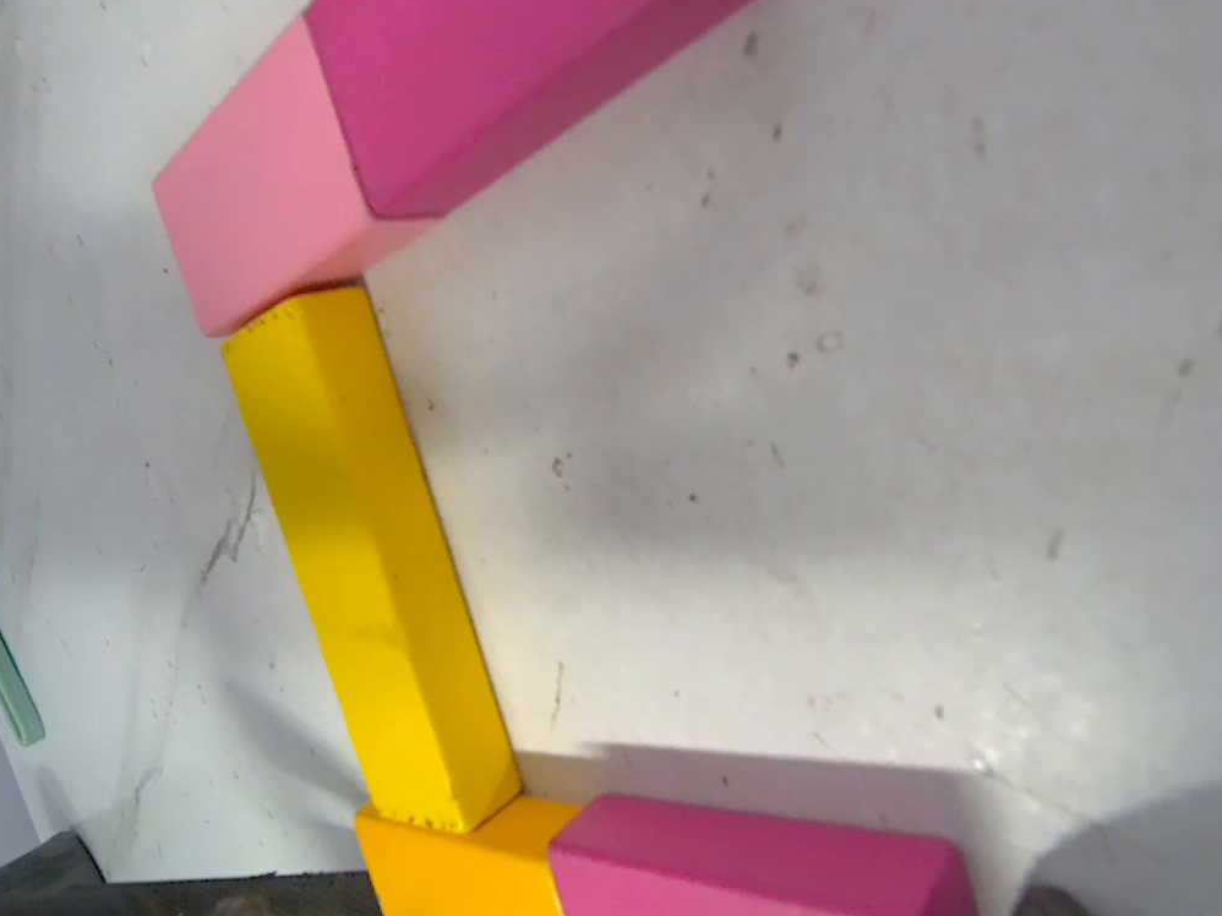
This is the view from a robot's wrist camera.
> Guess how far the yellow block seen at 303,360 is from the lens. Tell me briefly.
Looking through the camera, the yellow block seen at 303,360 is about 136mm away.
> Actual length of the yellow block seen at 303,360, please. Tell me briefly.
The actual length of the yellow block seen at 303,360 is close to 89mm.
